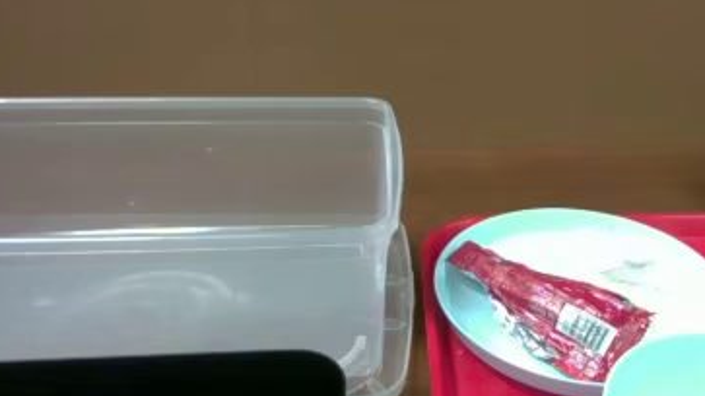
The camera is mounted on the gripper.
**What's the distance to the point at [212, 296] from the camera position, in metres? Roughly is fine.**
0.30 metres

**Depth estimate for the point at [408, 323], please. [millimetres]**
373 millimetres

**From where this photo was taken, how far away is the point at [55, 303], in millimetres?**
309 millimetres

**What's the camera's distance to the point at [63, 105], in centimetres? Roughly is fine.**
45 centimetres

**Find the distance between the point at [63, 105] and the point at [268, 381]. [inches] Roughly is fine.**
10 inches

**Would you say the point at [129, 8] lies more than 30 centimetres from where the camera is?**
yes

